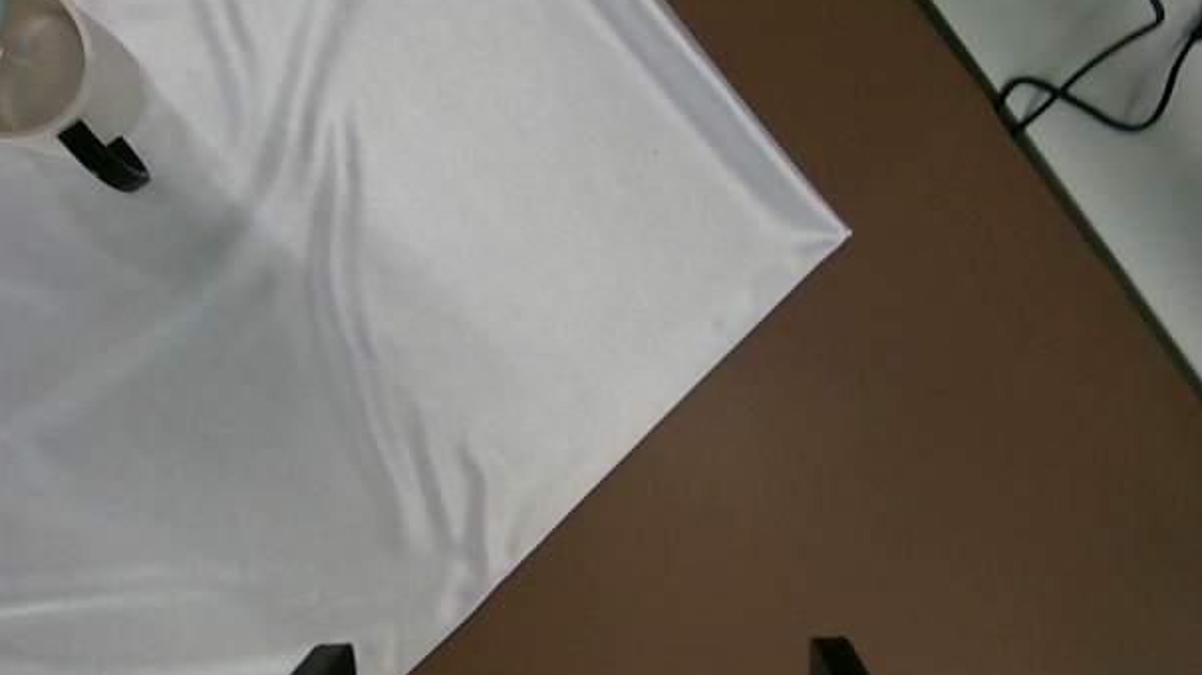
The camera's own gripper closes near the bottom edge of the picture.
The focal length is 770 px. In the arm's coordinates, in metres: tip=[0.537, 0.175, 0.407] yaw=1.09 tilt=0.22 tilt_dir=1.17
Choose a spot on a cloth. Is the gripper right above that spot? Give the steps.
Cloth: at (461, 215)
Going straight down, the gripper lands at: (491, 402)
Offset right in the image ≈ -0.017 m
Offset up in the image ≈ 0.134 m
Image right, in the arm's axes = (cos(yaw), sin(yaw)) = (cos(1.09), sin(1.09)) = (0.462, 0.887)
Image up, in the arm's axes = (-sin(yaw), cos(yaw)) = (-0.887, 0.462)
Move = offset right × image right + offset up × image up = -0.017 × (0.462, 0.887) + 0.134 × (-0.887, 0.462) = (-0.127, 0.047) m
New position = tip + move = (0.537, 0.175) + (-0.127, 0.047) = (0.410, 0.222) m
Distance to move = √((-0.127)² + 0.047²) = 0.135 m
Lined up (within 0.02 m)? 0.135 ≥ 0.02, so no
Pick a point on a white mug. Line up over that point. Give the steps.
White mug: at (96, 92)
Going straight down, the gripper lands at: (491, 402)
Offset right in the image ≈ -0.213 m
Offset up in the image ≈ 0.190 m
Image right, in the arm's axes = (cos(yaw), sin(yaw)) = (cos(1.09), sin(1.09)) = (0.462, 0.887)
Image up, in the arm's axes = (-sin(yaw), cos(yaw)) = (-0.887, 0.462)
Move = offset right × image right + offset up × image up = -0.213 × (0.462, 0.887) + 0.190 × (-0.887, 0.462) = (-0.267, -0.101) m
New position = tip + move = (0.537, 0.175) + (-0.267, -0.101) = (0.270, 0.074) m
Distance to move = √((-0.267)² + (-0.101)²) = 0.285 m
Lined up already (within 0.02 m)? 0.285 ≥ 0.02, so no
